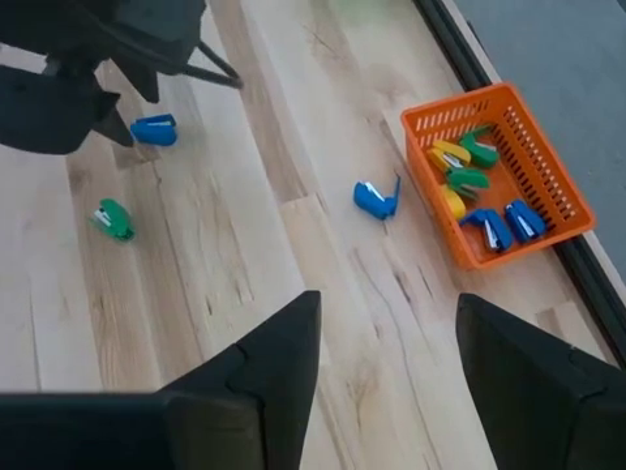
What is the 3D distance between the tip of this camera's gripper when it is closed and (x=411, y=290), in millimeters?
267

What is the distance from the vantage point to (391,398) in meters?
0.333

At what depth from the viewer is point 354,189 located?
40.1 cm

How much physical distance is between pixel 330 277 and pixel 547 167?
0.213 meters

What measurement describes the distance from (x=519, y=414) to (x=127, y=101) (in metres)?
0.467

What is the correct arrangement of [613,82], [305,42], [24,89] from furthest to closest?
[613,82] → [305,42] → [24,89]

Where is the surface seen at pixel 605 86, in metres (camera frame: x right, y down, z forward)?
(1.090, -0.553, 1.478)

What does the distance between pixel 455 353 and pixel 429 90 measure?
0.270m

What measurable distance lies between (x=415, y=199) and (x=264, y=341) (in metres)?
0.340

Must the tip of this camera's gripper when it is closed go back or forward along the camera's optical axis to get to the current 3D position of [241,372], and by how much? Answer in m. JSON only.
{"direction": "back", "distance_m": 0.042}

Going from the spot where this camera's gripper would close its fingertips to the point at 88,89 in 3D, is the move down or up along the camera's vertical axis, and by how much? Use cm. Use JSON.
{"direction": "up", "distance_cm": 11.4}

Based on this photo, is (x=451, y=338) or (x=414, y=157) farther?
(x=414, y=157)

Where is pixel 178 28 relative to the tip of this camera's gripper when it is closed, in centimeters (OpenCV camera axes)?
(-10.3, -14.7, 16.3)

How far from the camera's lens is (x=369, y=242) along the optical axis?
0.382 meters

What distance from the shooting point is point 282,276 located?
0.374 m

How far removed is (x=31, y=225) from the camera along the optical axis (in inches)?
15.68

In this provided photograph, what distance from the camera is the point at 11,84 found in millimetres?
278

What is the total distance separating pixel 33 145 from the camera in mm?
272

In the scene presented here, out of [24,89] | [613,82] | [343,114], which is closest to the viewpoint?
[24,89]

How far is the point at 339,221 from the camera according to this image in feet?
1.281

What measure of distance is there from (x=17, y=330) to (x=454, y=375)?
0.359m

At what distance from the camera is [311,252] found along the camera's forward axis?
0.380 m

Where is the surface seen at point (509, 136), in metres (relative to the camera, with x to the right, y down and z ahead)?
(0.187, -0.094, 0.387)

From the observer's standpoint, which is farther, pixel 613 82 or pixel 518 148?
pixel 613 82

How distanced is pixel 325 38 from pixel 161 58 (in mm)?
251

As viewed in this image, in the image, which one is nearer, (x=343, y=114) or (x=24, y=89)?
(x=24, y=89)

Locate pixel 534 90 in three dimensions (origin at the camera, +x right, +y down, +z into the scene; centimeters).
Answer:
(80.9, -52.8, 147.9)
